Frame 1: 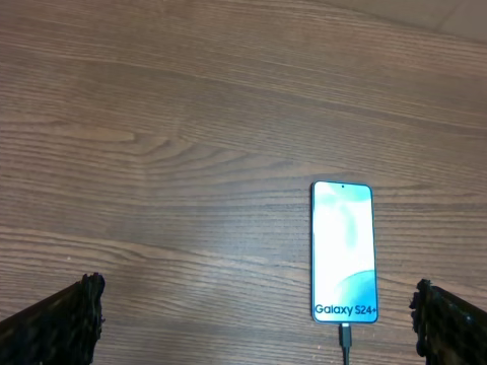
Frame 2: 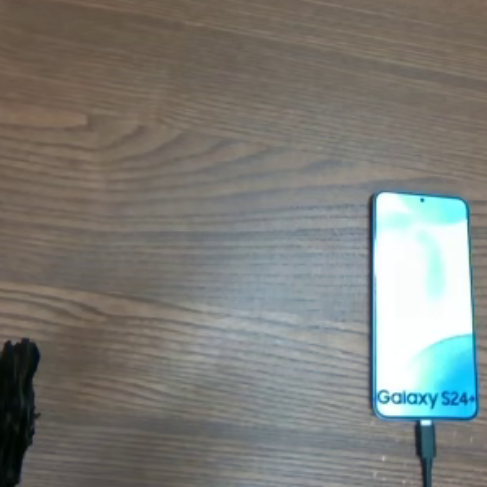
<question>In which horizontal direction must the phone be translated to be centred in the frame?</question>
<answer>Left.</answer>
